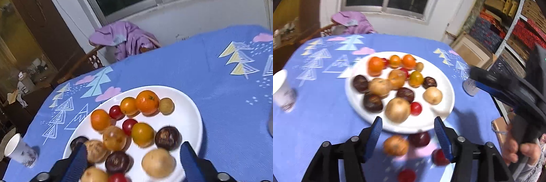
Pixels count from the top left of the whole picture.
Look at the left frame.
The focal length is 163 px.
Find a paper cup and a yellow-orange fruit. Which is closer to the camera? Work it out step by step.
Paper cup: at (21, 155), depth: about 33.0 cm
Yellow-orange fruit: at (142, 134), depth: about 24.4 cm
Depths: 24.4 < 33.0
Closer: yellow-orange fruit
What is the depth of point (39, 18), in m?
0.972
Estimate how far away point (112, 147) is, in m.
0.257
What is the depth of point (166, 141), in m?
0.225
